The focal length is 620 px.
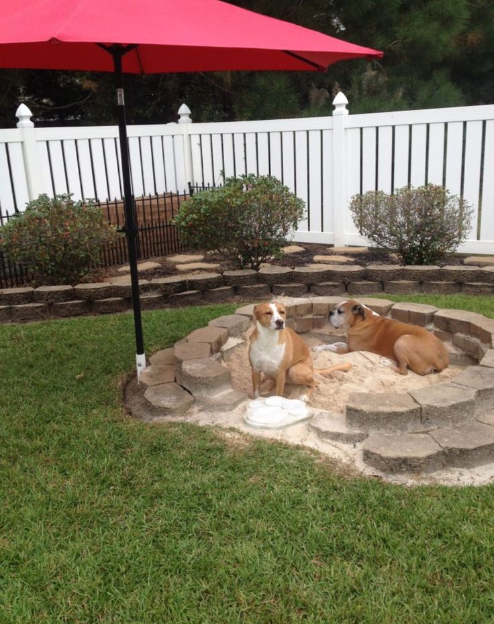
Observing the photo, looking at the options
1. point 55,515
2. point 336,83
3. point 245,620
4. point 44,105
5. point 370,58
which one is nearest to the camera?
point 245,620

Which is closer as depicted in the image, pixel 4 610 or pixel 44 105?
pixel 4 610

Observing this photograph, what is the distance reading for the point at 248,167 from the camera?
10117mm

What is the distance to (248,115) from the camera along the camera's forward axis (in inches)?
452

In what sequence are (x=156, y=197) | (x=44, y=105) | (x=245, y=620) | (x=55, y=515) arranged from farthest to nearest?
1. (x=44, y=105)
2. (x=156, y=197)
3. (x=55, y=515)
4. (x=245, y=620)

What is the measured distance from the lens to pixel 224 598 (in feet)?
8.39

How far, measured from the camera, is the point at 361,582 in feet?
8.53

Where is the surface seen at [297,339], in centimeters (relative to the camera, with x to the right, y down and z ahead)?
(37, 20, 458)

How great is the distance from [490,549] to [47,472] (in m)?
2.35

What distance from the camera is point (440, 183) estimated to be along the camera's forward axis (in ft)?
27.3

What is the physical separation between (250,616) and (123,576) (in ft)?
1.98

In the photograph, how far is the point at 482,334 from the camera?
4945 millimetres

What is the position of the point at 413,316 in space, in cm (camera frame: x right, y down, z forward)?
(148, 4, 553)

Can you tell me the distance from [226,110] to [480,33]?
17.7 ft

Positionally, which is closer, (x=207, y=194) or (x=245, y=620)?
(x=245, y=620)

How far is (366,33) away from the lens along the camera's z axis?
11.0 m

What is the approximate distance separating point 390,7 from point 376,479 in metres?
9.93

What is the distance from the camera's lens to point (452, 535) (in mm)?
2865

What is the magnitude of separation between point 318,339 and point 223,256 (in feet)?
8.62

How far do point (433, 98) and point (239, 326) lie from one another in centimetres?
867

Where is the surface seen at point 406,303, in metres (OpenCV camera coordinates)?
(1.48, -0.08, 5.75)

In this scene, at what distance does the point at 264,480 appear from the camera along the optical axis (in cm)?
336

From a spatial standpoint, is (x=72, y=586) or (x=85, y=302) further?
(x=85, y=302)
